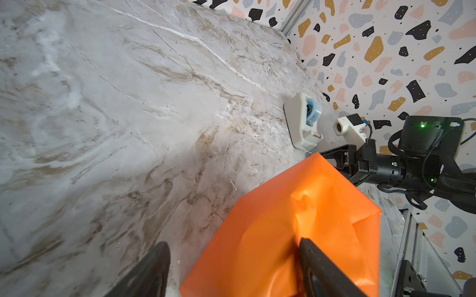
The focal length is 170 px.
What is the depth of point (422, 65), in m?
0.442
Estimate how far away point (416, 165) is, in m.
0.281
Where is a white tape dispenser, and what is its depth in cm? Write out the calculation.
Pixel: (303, 123)
Edges: (302, 92), (304, 151)
Span in the image = √((304 − 302)² + (151 − 92)²) = 59 px
Real span ≈ 12.1 cm
Depth = focal length × real span ÷ span in the image = 170 × 12.1 ÷ 59 = 34.9 cm
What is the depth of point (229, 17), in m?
0.454
